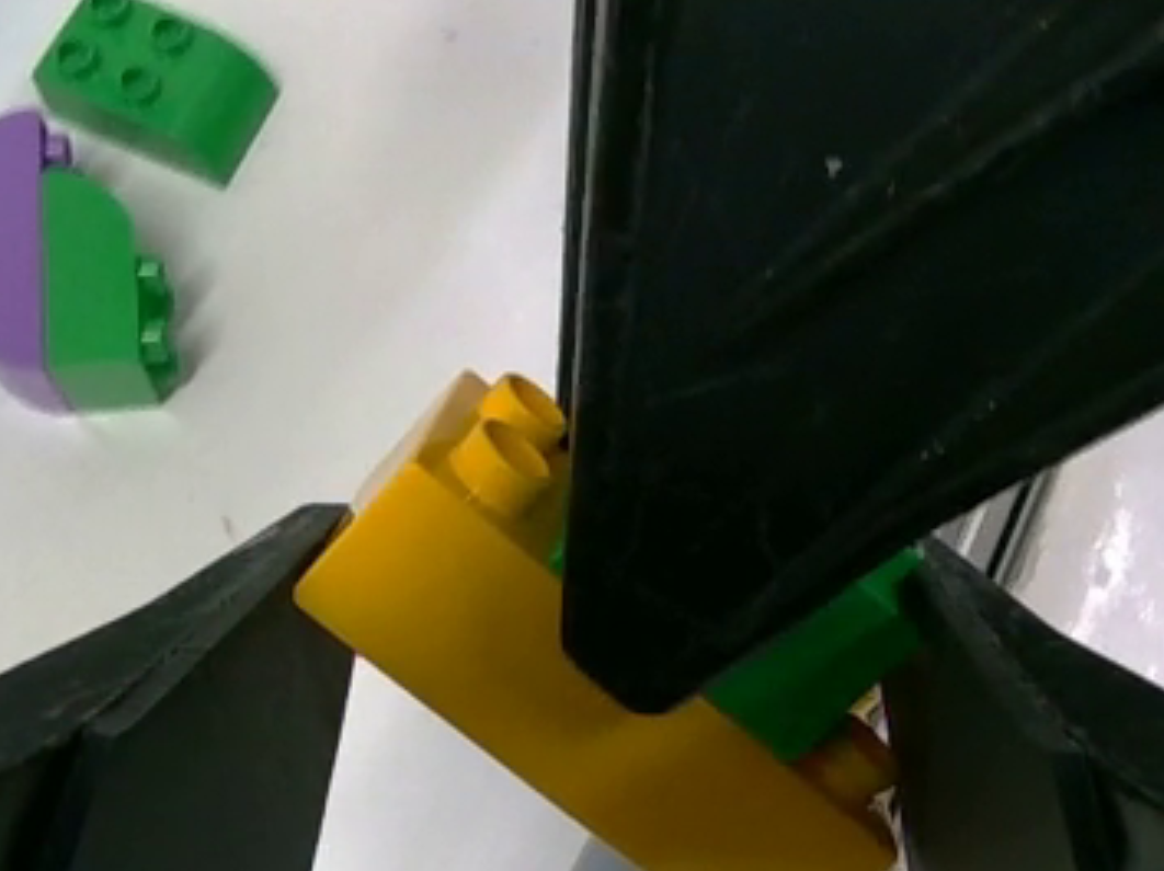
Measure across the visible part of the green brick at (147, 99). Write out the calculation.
Real size ≈ 3.5 cm
Endpoints: (126, 147), (185, 18)
Apparent size = √((185 − 126)² + (147 − 18)²) = 142 px
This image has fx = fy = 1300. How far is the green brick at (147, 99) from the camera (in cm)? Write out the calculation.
Distance = focal length × real size / apparent size = 1300 × 3.5 / 142 = 32.0 cm
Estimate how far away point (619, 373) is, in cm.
10.1
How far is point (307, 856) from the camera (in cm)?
12.8
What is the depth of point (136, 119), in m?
0.306
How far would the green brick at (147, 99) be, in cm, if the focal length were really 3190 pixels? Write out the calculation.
Distance = focal length × real size / apparent size = 3190 × 3.5 / 142 = 78.6 cm
